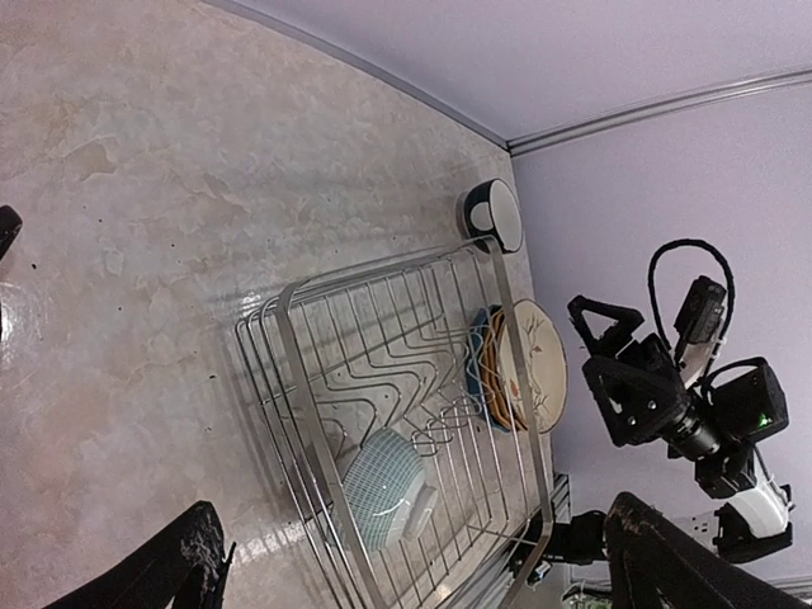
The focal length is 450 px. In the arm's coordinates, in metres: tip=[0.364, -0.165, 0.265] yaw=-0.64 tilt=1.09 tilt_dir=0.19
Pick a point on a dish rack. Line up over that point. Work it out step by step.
Dish rack: at (359, 349)
Going straight down, the gripper lands at: (110, 446)
Offset right in the picture ≈ 0.243 m
Offset up in the picture ≈ 0.099 m
Picture right, in the arm's axes = (cos(yaw), sin(yaw)) = (cos(-0.64), sin(-0.64)) = (0.802, -0.597)
Picture up, in the arm's axes = (-sin(yaw), cos(yaw)) = (0.597, 0.802)
Move = offset right × picture right + offset up × picture up = 0.243 × (0.802, -0.597) + 0.099 × (0.597, 0.802) = (0.254, -0.066) m
Target = tip + move = (0.364, -0.165) + (0.254, -0.066) = (0.618, -0.231) m
Length of the move = √(0.254² + (-0.066)²) = 0.262 m
Lined up to begin with (within 0.02 m)? 0.262 ≥ 0.02, so no
